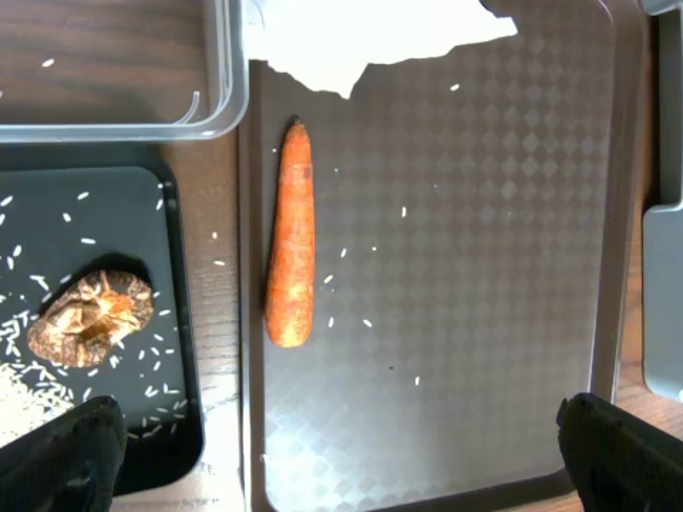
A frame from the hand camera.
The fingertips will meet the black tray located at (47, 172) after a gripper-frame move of 162 mm left, 3 mm up and 173 mm forward.
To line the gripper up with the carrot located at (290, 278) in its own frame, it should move 33 mm left and 61 mm down.
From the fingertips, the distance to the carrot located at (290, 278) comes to 185 mm.
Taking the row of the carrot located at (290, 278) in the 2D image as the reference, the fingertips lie below it.
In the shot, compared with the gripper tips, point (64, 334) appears higher.
